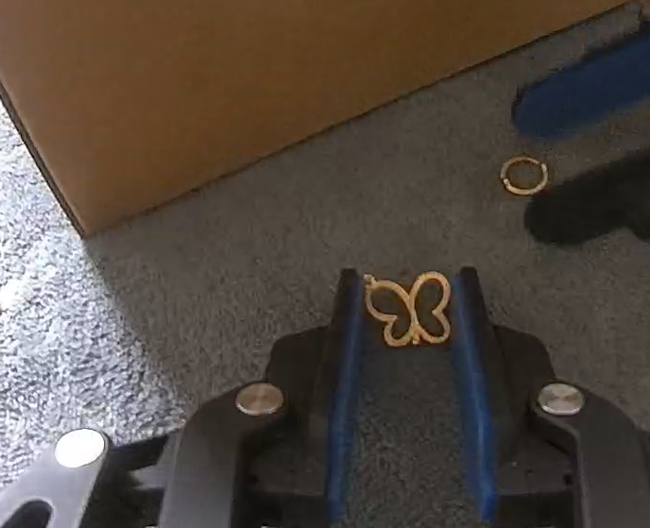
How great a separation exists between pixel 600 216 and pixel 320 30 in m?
0.084

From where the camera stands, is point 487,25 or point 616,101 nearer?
point 616,101

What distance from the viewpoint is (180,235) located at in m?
0.156

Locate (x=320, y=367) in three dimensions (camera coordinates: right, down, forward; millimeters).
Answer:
(-1, 17, 94)

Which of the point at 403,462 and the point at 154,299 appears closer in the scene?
the point at 403,462

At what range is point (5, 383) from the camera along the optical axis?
13.1cm

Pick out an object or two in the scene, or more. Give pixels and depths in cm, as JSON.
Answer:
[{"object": "gold butterfly", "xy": [408, 312], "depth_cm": 13.5}]

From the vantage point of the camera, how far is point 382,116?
17.6 cm

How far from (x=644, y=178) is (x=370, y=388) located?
7.5 centimetres

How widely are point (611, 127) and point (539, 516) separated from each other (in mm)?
138

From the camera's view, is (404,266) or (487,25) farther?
(487,25)

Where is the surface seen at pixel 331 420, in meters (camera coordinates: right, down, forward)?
(0.001, 0.023, 0.085)

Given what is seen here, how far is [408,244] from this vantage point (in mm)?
148

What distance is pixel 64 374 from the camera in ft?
0.435

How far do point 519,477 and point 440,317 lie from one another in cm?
6.5

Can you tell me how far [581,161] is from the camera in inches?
6.23

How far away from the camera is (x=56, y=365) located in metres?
0.134

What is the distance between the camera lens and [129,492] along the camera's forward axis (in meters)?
0.076
